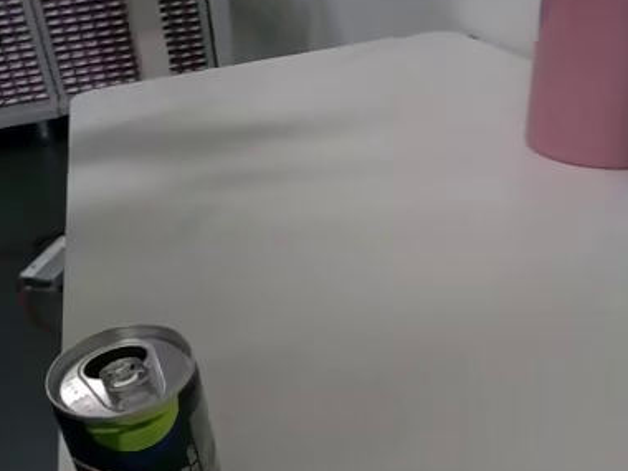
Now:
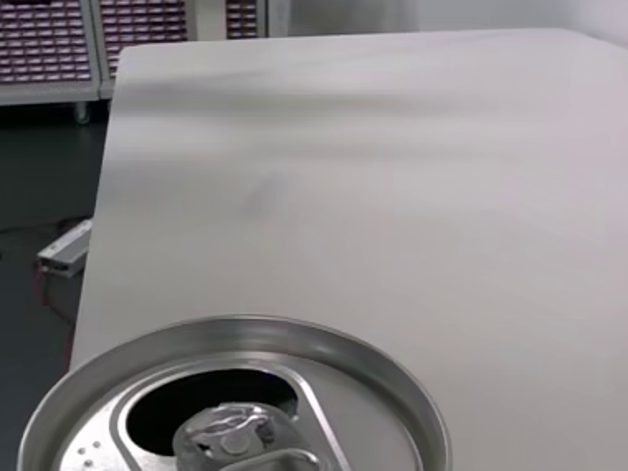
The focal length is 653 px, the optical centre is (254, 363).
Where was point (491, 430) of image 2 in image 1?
[323, 369]
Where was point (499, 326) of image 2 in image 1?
[341, 303]
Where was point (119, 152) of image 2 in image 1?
[79, 200]
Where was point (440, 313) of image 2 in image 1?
[303, 298]
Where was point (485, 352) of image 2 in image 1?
[328, 322]
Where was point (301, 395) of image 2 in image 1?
[149, 352]
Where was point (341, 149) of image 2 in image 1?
[249, 177]
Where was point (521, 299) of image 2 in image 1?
[360, 282]
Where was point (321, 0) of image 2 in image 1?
[255, 4]
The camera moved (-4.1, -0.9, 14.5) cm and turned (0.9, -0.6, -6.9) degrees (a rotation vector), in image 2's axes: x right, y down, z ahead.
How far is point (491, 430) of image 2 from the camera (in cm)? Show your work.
Same point in image 1: (323, 369)
Lens distortion: small
With the camera's turn undone = (323, 369) rotated by (-0.9, 0.6, 6.9) degrees = (328, 388)
Disparity in x = 328 - 491 = -163 px
Pixels from centre = 328 - 254 = 74 px
Depth = (focal length · move right - pixels from centre · move ahead) / disparity = (653 · (-4.1) - 74 · 14.5) / (-163) = (-2677.3 - 1073) / (-163) = -3750.3 / (-163) = 23.0 cm
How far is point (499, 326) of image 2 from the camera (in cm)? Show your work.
Same point in image 1: (341, 303)
Lens distortion: small
With the camera's turn undone = (341, 303) rotated by (-0.9, 0.6, 6.9) degrees = (354, 325)
Disparity in x = 354 - 499 = -145 px
Pixels from centre = 354 - 254 = 100 px
Depth = (focal length · move right - pixels from centre · move ahead) / disparity = (653 · (-4.1) - 100 · 14.5) / (-145) = (-2677.3 - 1450) / (-145) = -4127.3 / (-145) = 28.5 cm
